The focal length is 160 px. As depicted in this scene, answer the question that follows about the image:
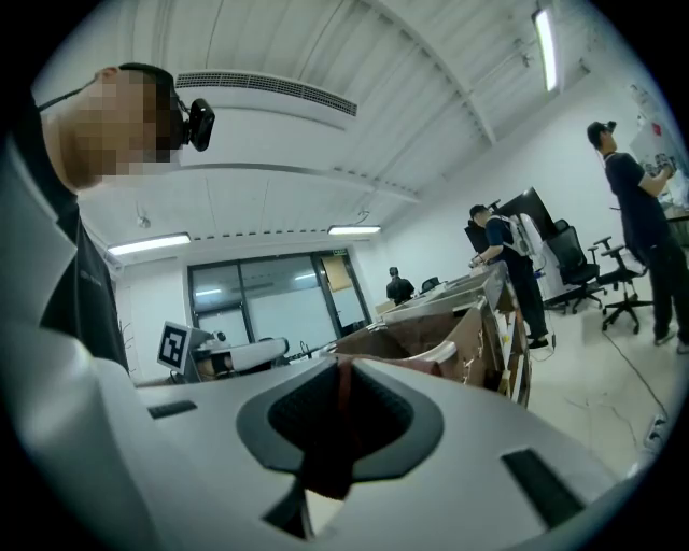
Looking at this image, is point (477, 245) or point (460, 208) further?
point (460, 208)

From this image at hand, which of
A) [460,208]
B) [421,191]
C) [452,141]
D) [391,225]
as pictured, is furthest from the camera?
[391,225]

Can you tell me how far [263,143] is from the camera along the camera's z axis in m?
1.092

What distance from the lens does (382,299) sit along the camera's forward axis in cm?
373.6

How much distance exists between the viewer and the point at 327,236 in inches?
142.60

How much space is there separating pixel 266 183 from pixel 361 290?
9.704ft

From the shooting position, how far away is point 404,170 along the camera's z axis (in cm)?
239.2

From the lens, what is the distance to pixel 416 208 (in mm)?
3264

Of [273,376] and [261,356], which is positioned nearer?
[273,376]

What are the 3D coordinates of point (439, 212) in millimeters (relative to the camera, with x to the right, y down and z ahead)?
(1946, -1253, 2901)

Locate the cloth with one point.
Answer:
[345, 379]

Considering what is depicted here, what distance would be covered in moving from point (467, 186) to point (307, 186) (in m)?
2.886

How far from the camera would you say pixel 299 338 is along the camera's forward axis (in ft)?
9.832

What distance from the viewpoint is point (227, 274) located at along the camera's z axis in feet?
9.140

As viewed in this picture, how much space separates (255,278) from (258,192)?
5.665 feet

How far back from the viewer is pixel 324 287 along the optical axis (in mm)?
3585

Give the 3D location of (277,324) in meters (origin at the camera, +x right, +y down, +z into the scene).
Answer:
(-1.272, 0.962, 2.901)

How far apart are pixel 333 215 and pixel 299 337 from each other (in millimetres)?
2490
